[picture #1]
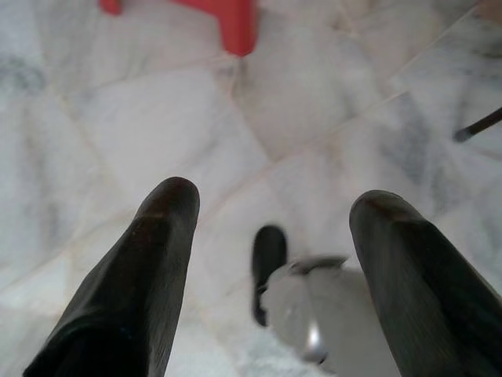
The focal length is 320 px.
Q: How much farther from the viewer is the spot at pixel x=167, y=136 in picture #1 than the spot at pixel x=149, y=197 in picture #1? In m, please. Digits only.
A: 0.566
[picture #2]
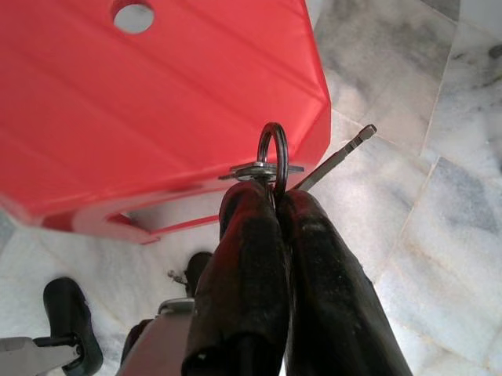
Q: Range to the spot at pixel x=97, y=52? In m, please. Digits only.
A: 0.246
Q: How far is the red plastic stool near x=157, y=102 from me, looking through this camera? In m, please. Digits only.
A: 0.242
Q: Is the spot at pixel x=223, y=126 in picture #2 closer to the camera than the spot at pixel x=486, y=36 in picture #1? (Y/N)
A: Y
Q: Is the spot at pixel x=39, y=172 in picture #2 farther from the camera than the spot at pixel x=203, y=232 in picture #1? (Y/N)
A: N
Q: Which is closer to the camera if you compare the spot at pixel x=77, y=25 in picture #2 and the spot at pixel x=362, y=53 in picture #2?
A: spot at pixel x=77, y=25 in picture #2
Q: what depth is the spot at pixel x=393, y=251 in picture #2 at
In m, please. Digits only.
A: 0.665
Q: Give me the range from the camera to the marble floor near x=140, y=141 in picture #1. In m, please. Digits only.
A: 0.656
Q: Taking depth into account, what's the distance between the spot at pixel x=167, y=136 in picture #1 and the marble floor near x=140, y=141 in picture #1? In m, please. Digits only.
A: 0.055
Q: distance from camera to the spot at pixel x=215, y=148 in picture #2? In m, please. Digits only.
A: 0.238
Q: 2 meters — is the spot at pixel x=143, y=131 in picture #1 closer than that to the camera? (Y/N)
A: Y
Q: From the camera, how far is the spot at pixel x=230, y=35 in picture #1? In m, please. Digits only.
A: 0.616
